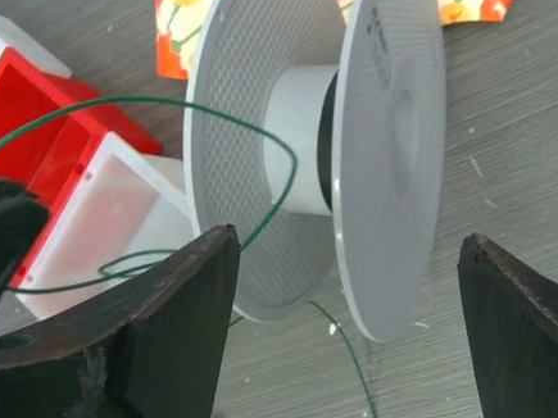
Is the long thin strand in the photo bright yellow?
No, it's green.

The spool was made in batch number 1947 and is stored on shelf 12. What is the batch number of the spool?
1947

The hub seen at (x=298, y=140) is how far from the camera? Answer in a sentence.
The depth is 259 mm.

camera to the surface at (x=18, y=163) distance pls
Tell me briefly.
Close to 512 mm.

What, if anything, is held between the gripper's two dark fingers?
Nothing is held between the fingers, which are open.

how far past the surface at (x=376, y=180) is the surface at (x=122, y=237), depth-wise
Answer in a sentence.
That's about 250 mm.

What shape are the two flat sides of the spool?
Round, like discs.

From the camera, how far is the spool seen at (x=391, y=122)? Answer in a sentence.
That's 236 mm.

